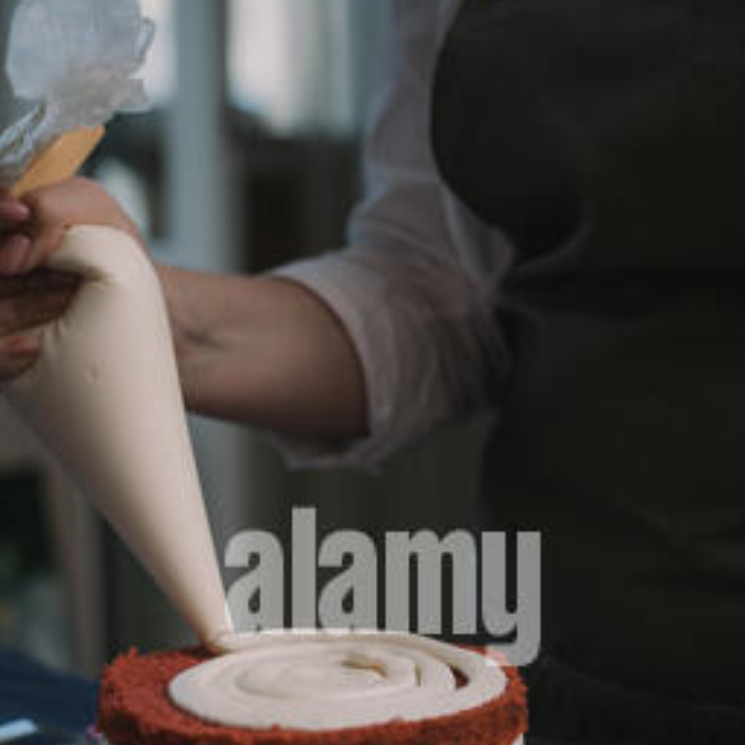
What's the distance between the cream inside piping bag at x=127, y=422 and the swirl of frosting on cake at x=334, y=679 in centimetres? Reply in plain English.
Straight line: 13.1 centimeters.
The cream inside piping bag at x=127, y=422 — depth in centimetres? Reply in plain English.
Looks like 85.8 centimeters.
Roughly how long would you say the swirl of frosting on cake is in centimetres? Reply in plain English.
I'd say 13.1 centimeters.
Give me the range from the camera to the swirl of frosting on cake. Report lengths in centimetres. Reply in plain English.
Close to 84.6 centimeters.
